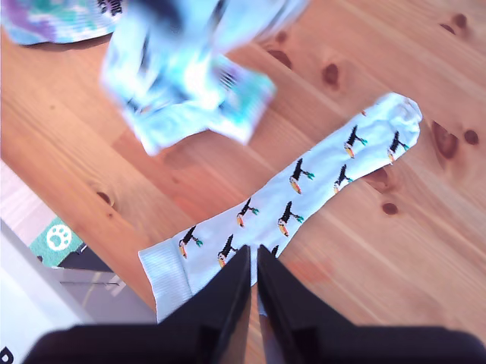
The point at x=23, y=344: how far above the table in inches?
0.8 inches

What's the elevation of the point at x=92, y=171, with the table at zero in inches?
0.0 inches

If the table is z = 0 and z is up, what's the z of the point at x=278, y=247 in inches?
0.6 inches

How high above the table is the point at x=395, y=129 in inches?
0.6 inches

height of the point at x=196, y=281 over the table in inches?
0.7 inches

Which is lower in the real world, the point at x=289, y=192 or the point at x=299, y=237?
the point at x=299, y=237

